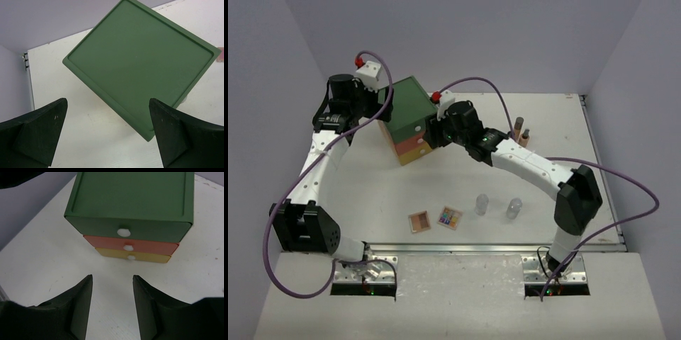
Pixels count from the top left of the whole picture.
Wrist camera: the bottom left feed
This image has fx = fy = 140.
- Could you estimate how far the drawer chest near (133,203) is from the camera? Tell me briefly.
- The depth is 196 mm.
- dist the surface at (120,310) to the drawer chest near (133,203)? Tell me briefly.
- Around 272 mm.
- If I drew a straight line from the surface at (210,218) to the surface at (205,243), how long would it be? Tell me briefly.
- I'd say 80 mm.
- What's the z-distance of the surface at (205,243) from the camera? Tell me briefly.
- 368 mm or so.
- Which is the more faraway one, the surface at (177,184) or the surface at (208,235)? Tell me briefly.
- The surface at (208,235) sits farther back.
